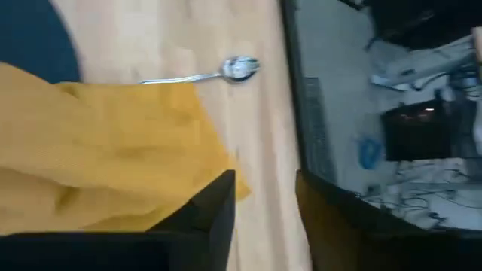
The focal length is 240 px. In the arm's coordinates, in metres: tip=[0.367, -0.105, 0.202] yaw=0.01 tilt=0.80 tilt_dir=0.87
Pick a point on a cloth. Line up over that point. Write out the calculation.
Cloth: pixel (113, 151)
Spot straight below the gripper: (153, 185)
Error right in the image: about -0.044 m
Error up in the image: about 0.034 m
Image right, in the arm's axes = (cos(yaw), sin(yaw)) = (cos(0.01), sin(0.01)) = (1.000, 0.010)
Image up, in the arm's axes = (-sin(yaw), cos(yaw)) = (-0.010, 1.000)
Move = error right * image right + error up * image up = -0.044 * (1.000, 0.010) + 0.034 * (-0.010, 1.000) = (-0.044, 0.034) m
Target = tip + move = (0.367, -0.105) + (-0.044, 0.034) = (0.323, -0.071) m
Distance to move = sqrt((-0.044)^2 + 0.034^2) = 0.056 m
Lined up before moving (within 0.02 m)? 0.056 >= 0.02, so no
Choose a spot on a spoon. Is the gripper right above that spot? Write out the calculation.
Spoon: pixel (239, 67)
Spot straight below the gripper: (153, 185)
Error right in the image: about 0.106 m
Error up in the image: about 0.170 m
Image right, in the arm's axes = (cos(yaw), sin(yaw)) = (cos(0.01), sin(0.01)) = (1.000, 0.010)
Image up, in the arm's axes = (-sin(yaw), cos(yaw)) = (-0.010, 1.000)
Move = error right * image right + error up * image up = 0.106 * (1.000, 0.010) + 0.170 * (-0.010, 1.000) = (0.104, 0.171) m
Target = tip + move = (0.367, -0.105) + (0.104, 0.171) = (0.471, 0.066) m
Distance to move = sqrt(0.104^2 + 0.171^2) = 0.200 m
Lined up (within 0.02 m)? 0.200 >= 0.02, so no
